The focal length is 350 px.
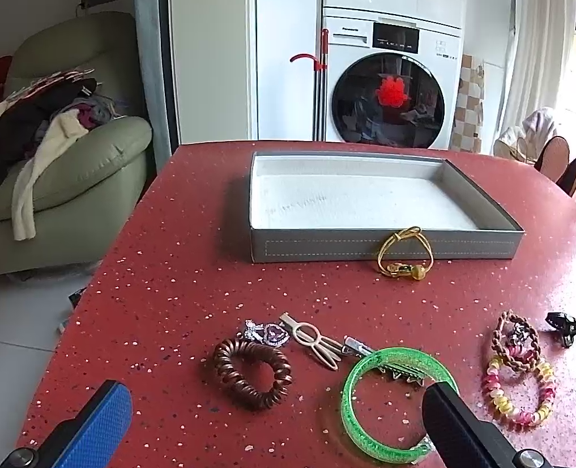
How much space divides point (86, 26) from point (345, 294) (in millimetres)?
1701

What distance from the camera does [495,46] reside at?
4.349 feet

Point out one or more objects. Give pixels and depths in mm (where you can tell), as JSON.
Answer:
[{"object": "braided bracelet", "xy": [516, 344]}, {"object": "pink-yellow bead bracelet", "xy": [521, 393]}, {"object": "silver brooch", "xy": [267, 334], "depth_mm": 234}, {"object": "green armchair", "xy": [57, 179], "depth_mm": 864}, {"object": "gold cord bracelet", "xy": [405, 251]}, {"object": "green bangle", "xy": [397, 406]}]

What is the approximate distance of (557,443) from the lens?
0.498 ft

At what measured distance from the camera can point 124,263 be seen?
1.045 ft

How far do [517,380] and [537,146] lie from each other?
3.801 ft

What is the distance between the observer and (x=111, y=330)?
243 mm

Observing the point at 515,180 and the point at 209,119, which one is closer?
the point at 515,180

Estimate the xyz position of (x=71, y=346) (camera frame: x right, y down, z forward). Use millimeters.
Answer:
(-169, 82, 223)

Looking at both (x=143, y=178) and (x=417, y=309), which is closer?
(x=417, y=309)

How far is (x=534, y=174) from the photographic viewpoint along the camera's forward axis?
601 millimetres

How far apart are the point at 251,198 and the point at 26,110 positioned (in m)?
1.050

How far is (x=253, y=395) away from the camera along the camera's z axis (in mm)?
190

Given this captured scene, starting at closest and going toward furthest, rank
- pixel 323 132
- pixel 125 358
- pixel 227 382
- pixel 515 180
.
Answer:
pixel 227 382 < pixel 125 358 < pixel 515 180 < pixel 323 132

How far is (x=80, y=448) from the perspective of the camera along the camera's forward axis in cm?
6.5

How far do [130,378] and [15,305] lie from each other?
1206 millimetres

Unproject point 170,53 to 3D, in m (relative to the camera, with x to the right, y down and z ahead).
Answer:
(-0.386, -0.628, 1.033)

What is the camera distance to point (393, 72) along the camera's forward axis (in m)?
1.297
